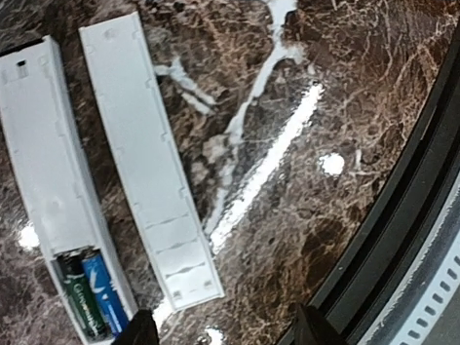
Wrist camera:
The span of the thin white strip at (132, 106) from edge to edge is 2.9 centimetres.
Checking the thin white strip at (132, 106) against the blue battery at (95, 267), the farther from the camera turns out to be the thin white strip.
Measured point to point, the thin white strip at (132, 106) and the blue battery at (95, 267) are 7.5 centimetres apart.
